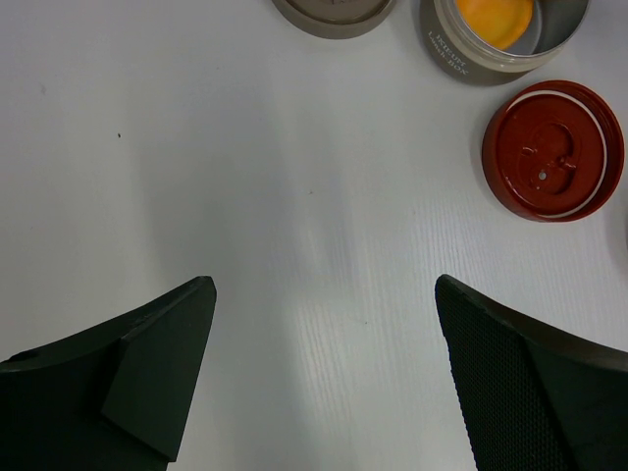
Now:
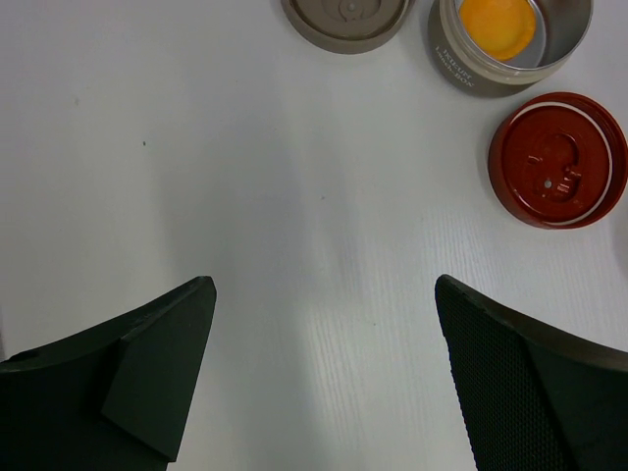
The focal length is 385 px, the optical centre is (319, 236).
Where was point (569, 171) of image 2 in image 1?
[564, 162]
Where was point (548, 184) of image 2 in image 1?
[542, 176]
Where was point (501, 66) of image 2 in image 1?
[496, 52]
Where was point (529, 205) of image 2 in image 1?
[523, 197]
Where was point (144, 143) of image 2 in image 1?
[119, 135]
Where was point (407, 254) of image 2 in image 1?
[399, 250]
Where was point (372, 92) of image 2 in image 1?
[362, 80]
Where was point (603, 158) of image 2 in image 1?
[598, 149]
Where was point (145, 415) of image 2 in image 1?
on the gripper
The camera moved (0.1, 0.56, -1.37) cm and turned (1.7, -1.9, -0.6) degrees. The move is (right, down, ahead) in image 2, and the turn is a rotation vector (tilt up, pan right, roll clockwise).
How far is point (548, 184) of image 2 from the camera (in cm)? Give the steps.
In image 1: (542, 176)
Lens distortion: small
With the camera's turn undone = (542, 176) rotated by (-1.7, 1.9, 0.6) degrees = (559, 189)
Shift in x = 559 − 548 = 11 px
Pixels from centre = 559 − 319 = 240 px
Depth = (focal length × move right − pixels from centre × move ahead) ÷ shift = (385 × 0.1 − 240 × (-1.37)) ÷ 11 = (38.5 − (-328.8)) ÷ 11 = 367.3 ÷ 11 = 33.4 cm
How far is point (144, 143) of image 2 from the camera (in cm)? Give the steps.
In image 1: (119, 135)
Lens distortion: small
With the camera's turn undone = (119, 135) rotated by (-1.7, 1.9, 0.6) degrees = (137, 147)
Shift in x = 137 − 144 = -7 px, too small to triangulate
Estimated depth ≈ 31.5 cm
